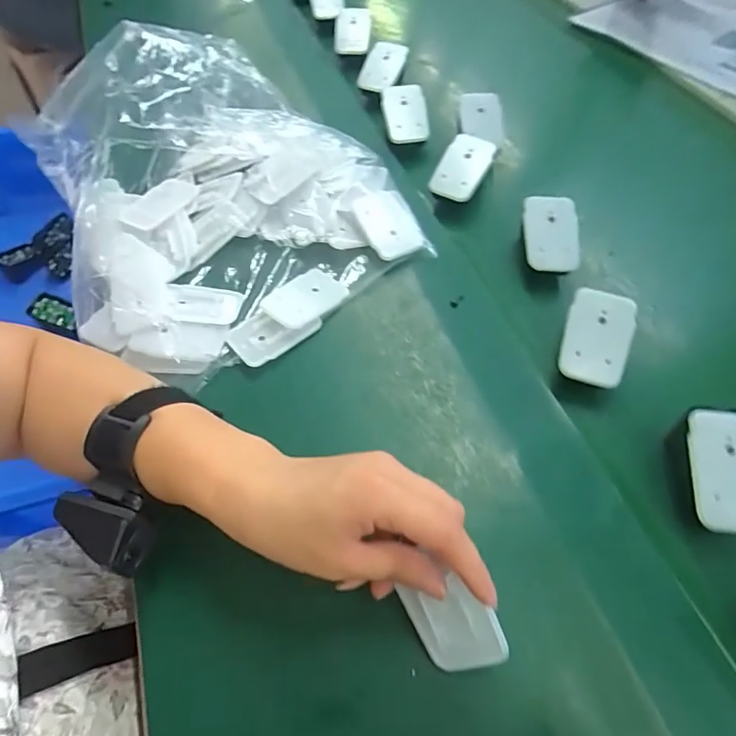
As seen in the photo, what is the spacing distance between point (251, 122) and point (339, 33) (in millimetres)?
302

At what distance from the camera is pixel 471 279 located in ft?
1.326

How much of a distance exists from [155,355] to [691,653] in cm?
39.2

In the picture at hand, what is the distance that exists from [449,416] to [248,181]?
0.934 ft

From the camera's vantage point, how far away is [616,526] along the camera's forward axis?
11.61 inches

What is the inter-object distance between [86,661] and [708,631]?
1.213 ft

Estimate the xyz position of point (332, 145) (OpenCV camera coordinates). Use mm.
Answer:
(-33, -204, 428)

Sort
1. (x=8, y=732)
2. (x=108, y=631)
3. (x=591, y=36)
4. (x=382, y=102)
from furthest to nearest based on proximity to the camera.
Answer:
(x=591, y=36) → (x=382, y=102) → (x=108, y=631) → (x=8, y=732)

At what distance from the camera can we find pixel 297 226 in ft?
1.302

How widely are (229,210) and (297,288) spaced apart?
0.102 metres

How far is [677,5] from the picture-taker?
650 millimetres

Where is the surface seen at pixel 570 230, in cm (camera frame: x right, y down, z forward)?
(16.6, -11.3, 38.5)

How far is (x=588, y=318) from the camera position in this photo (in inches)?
13.18

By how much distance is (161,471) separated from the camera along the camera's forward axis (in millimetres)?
251

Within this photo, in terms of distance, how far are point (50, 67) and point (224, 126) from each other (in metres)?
1.052

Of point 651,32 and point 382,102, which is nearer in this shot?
point 382,102

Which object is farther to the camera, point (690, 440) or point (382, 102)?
point (382, 102)

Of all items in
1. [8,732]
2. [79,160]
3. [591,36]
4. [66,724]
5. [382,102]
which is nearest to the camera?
[8,732]

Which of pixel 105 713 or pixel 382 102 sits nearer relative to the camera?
pixel 105 713

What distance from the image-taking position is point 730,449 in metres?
0.280

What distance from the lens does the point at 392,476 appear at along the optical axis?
22.7cm

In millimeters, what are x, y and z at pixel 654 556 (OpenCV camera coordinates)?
(174, 114, 286)

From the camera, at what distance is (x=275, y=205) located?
41.5 centimetres
